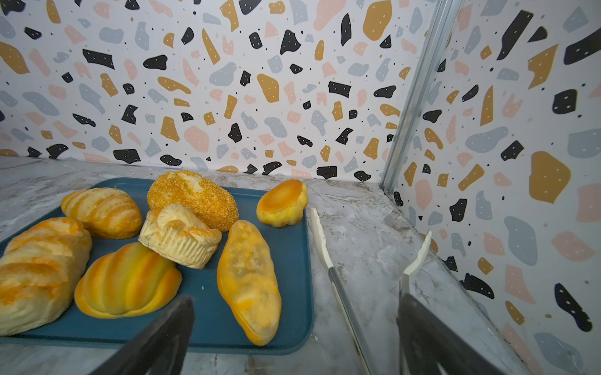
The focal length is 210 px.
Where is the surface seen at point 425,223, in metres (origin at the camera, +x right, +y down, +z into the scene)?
(0.283, 0.078, 0.459)

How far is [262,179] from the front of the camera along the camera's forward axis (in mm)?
496

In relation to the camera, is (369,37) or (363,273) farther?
(369,37)

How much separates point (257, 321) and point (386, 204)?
36.9 cm

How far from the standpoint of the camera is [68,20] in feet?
1.293

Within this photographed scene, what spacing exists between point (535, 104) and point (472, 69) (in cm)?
13.1

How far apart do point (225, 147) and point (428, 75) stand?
488 mm

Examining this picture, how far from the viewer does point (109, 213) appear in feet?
0.919

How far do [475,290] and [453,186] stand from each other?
16.9 centimetres

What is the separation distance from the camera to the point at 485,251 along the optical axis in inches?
13.04

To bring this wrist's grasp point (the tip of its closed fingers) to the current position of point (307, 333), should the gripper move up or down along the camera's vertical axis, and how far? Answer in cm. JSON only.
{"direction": "down", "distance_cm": 8.8}

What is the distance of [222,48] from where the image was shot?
0.434 metres

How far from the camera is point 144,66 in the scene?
0.437 metres

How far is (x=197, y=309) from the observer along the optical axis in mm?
225

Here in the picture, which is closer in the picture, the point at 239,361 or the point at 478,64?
the point at 239,361

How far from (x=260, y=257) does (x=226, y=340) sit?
78mm

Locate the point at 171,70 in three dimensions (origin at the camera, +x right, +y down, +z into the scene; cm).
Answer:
(-26.1, -22.8, 44.4)

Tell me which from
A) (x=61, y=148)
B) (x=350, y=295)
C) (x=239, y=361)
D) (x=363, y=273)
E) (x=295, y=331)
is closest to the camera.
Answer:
(x=239, y=361)

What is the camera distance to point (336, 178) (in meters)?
0.583

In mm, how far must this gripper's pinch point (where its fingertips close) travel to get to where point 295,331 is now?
155

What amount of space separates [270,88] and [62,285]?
433mm

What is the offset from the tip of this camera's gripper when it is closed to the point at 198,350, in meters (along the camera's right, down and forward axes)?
(-0.086, 0.088, 0.094)

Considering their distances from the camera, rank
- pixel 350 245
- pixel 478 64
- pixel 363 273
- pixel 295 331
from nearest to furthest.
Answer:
1. pixel 295 331
2. pixel 363 273
3. pixel 350 245
4. pixel 478 64

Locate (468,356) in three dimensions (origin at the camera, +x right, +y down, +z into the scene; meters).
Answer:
(0.049, 0.046, 0.060)

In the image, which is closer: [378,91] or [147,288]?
[147,288]

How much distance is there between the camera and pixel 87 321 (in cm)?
20.4

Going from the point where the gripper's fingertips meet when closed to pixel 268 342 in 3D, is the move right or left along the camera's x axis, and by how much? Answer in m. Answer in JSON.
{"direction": "left", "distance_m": 0.024}
